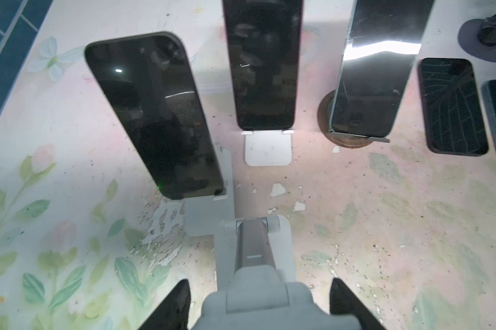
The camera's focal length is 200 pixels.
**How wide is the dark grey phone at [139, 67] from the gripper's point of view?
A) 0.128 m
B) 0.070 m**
B

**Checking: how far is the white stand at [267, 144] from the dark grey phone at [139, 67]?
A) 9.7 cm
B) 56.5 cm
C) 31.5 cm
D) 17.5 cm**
D

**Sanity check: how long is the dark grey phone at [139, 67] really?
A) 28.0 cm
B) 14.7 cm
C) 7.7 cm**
B

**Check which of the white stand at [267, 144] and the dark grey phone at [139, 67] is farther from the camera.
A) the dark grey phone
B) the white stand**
B

